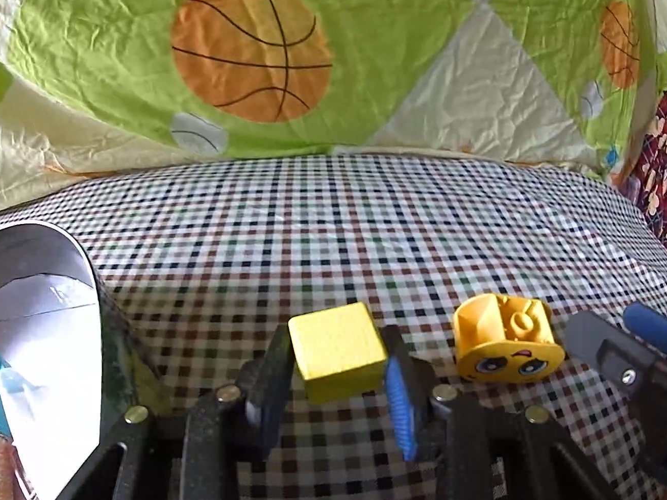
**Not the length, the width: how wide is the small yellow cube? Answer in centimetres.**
A grasp on the small yellow cube requires a jaw opening of about 2.9 centimeters.

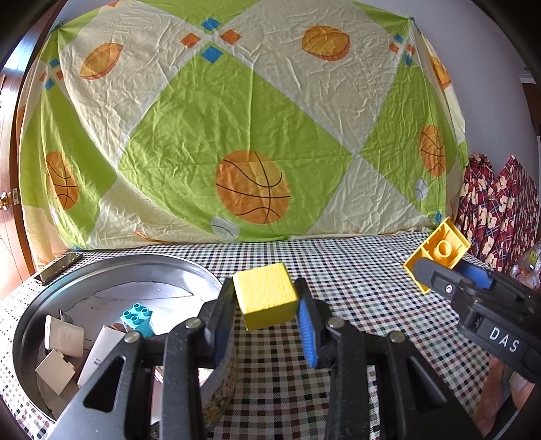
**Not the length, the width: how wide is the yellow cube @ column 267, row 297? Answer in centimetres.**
A grasp on the yellow cube @ column 267, row 297 requires a jaw opening of about 2.8 centimeters.

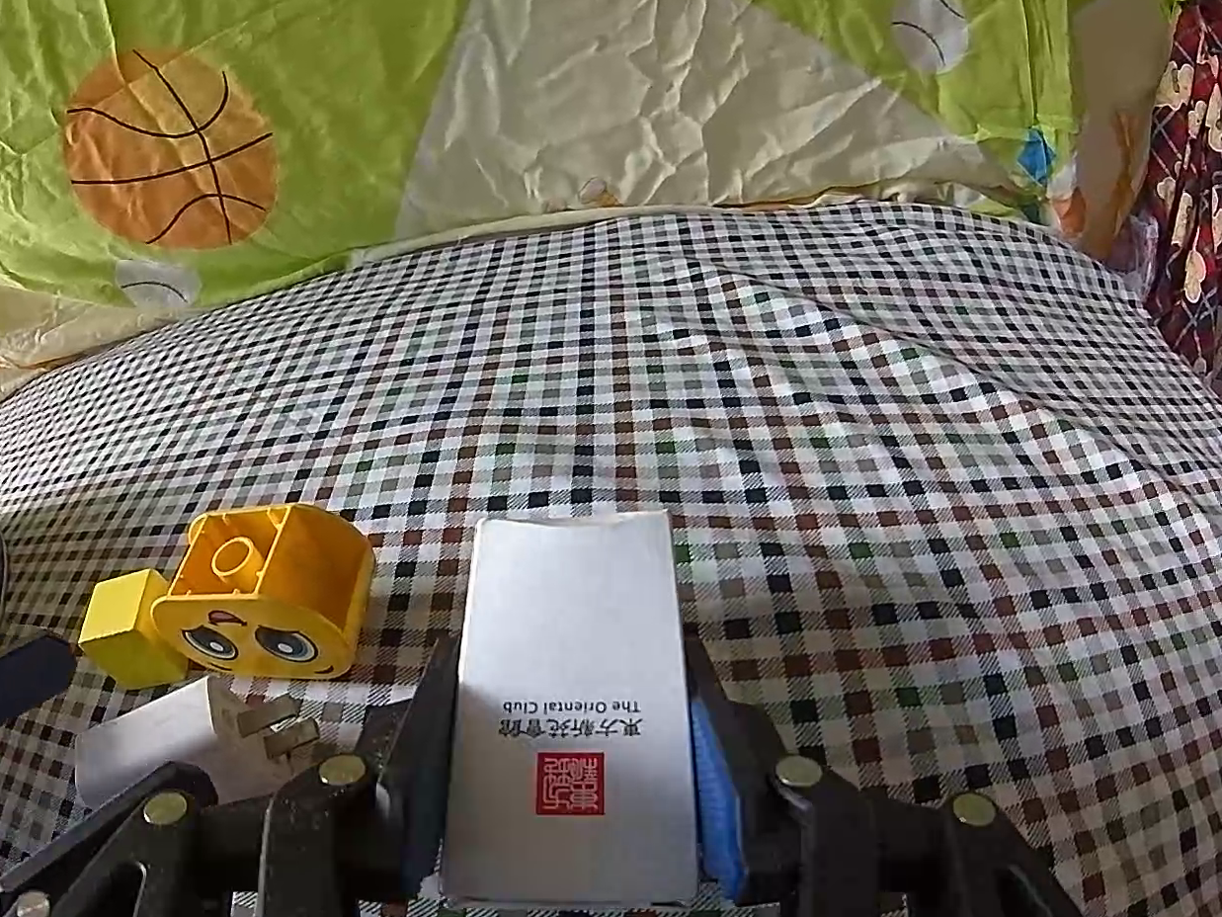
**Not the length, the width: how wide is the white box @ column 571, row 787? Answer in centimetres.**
A grasp on the white box @ column 571, row 787 requires a jaw opening of about 3.9 centimeters.

